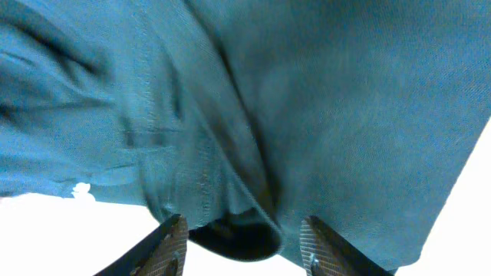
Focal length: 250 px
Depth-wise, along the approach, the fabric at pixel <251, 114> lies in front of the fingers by 0.06 meters.
